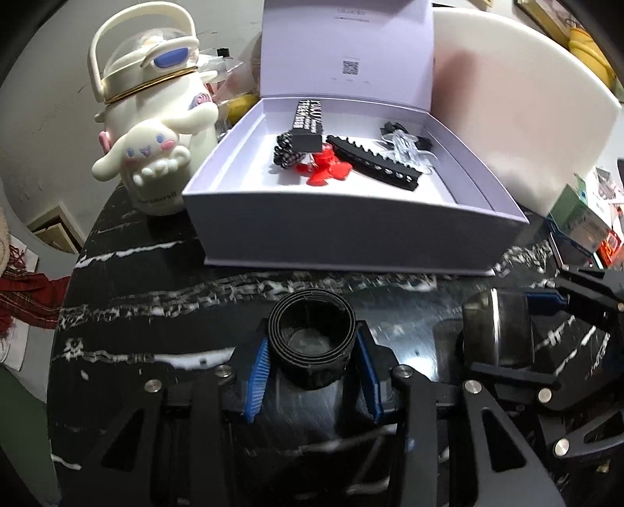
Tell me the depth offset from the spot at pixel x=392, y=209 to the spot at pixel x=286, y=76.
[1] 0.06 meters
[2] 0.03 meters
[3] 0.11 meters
3
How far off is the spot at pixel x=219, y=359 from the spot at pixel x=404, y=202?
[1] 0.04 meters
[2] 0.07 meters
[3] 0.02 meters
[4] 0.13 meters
4
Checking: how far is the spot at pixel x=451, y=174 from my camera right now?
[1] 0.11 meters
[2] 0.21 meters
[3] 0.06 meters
2
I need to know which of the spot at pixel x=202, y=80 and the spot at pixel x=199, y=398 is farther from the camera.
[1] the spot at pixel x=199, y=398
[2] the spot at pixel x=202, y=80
2
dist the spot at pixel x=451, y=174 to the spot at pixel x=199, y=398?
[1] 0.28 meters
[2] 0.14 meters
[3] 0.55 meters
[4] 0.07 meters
1
